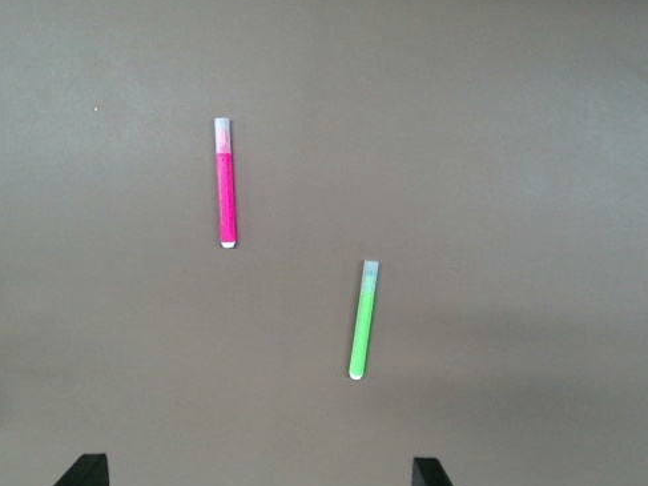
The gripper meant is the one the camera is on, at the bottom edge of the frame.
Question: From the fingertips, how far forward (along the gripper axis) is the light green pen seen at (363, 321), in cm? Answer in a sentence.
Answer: To be level with the light green pen seen at (363, 321), the gripper must still advance 39.4 cm.

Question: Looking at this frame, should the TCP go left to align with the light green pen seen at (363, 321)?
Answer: Nope

